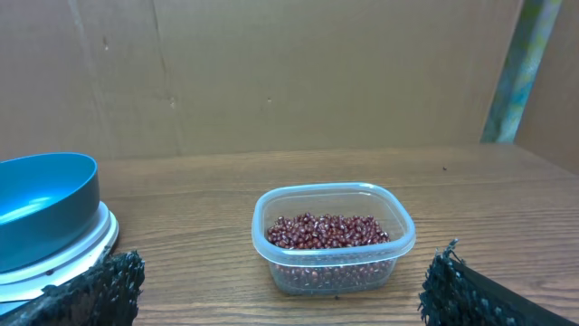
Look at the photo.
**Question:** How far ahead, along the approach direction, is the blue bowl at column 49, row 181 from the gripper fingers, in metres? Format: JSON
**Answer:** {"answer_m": 0.264}

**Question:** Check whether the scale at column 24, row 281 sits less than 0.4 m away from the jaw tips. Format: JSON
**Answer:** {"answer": true}

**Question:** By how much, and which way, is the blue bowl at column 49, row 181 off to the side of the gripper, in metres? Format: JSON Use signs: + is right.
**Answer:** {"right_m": -0.316}

